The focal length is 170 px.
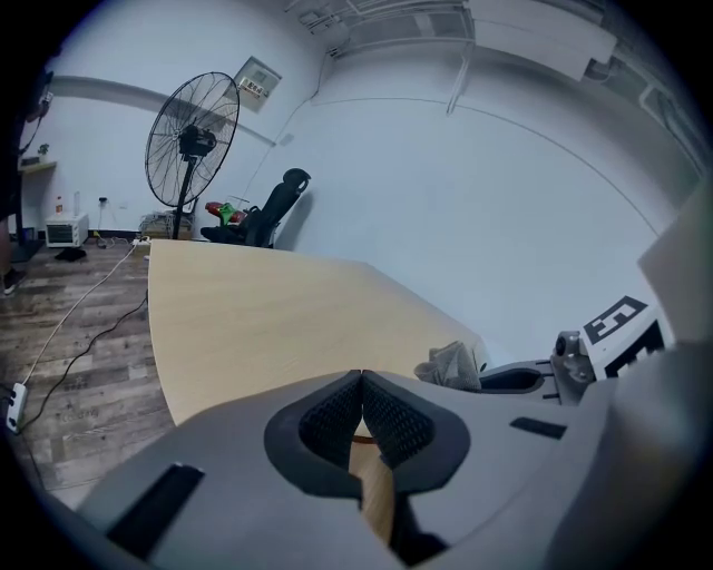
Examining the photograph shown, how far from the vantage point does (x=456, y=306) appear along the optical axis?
887 mm

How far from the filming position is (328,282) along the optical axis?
18.98 inches

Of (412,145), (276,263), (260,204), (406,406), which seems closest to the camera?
(406,406)

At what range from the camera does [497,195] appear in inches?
29.35

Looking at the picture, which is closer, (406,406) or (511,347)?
(406,406)

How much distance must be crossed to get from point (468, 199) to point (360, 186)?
75.9 cm

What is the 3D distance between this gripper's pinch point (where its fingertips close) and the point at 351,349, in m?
0.170

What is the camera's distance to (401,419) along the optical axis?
0.068 m

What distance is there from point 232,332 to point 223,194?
2201mm

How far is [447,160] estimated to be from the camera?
0.862m

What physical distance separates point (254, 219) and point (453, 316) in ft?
5.086

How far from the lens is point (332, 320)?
32.2 centimetres

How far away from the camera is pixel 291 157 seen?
5.016 feet

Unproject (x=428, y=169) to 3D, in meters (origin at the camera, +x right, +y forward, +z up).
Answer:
(0.453, 0.925, 0.760)

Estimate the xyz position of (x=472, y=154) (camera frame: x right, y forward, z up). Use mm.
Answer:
(721, 779, 836)

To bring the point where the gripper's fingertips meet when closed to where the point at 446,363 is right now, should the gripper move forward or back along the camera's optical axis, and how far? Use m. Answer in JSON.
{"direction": "forward", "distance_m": 0.025}

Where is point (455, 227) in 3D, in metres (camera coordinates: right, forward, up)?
(0.563, 0.880, 0.343)

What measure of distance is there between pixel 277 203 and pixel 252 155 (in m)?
1.128

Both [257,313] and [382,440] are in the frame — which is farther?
[257,313]

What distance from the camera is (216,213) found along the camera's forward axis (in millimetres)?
923

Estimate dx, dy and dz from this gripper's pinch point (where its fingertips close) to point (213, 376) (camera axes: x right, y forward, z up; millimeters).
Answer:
(-151, 13, -36)

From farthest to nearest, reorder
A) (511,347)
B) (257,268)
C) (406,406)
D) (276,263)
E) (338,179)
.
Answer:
1. (338,179)
2. (511,347)
3. (276,263)
4. (257,268)
5. (406,406)

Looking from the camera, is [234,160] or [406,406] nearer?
[406,406]

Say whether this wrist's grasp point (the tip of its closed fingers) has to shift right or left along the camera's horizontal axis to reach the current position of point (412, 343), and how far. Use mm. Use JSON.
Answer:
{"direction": "right", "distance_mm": 121}

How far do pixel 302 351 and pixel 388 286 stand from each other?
1.984ft

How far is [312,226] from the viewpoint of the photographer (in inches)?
55.05

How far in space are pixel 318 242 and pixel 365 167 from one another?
0.710 m
